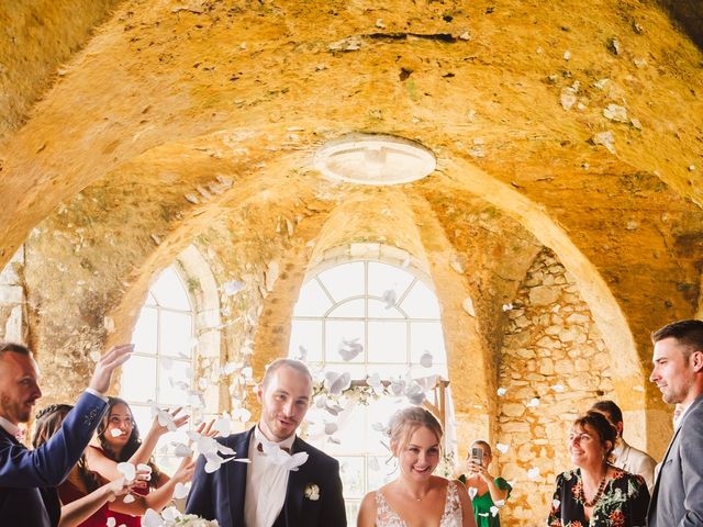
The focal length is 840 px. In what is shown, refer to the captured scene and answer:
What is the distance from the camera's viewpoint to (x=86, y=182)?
4.86 m

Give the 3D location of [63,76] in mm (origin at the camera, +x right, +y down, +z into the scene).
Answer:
(-1284, -834, 3721)

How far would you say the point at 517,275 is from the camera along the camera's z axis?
931 centimetres

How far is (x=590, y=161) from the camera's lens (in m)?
6.74

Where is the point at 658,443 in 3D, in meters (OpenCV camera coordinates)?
(2.51, 1.47, 6.84)

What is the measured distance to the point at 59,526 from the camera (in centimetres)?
349

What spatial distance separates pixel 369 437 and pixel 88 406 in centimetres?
796

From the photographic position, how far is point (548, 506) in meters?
8.95

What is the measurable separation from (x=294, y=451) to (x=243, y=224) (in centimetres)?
593

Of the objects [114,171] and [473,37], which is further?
[114,171]

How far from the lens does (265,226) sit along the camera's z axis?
8883 mm

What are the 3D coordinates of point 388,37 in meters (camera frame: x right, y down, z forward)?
(0.20, -1.25, 4.61)

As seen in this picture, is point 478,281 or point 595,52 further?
point 478,281

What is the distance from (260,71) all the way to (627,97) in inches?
80.3

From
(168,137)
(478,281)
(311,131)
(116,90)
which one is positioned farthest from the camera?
(478,281)

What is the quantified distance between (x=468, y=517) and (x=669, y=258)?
442 cm

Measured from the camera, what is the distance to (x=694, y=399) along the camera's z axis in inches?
119

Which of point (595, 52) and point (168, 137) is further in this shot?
point (168, 137)

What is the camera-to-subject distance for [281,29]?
4.39 m

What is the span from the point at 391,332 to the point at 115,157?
6663 millimetres

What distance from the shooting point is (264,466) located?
307cm

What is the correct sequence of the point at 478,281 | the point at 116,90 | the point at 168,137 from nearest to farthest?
the point at 116,90 < the point at 168,137 < the point at 478,281

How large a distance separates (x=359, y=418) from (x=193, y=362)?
7.57ft
